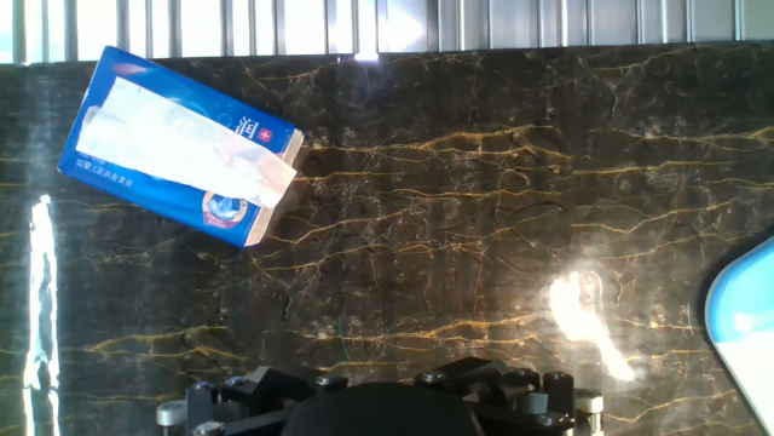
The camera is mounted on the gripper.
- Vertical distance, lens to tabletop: 41.9 cm.
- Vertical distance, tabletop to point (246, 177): 5.4 cm.
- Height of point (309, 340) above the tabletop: 0.0 cm.
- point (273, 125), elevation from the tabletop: 4.5 cm.
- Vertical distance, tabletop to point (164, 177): 4.7 cm.
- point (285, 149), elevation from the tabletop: 4.3 cm.
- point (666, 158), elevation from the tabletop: 0.0 cm.
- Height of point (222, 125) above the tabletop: 5.1 cm.
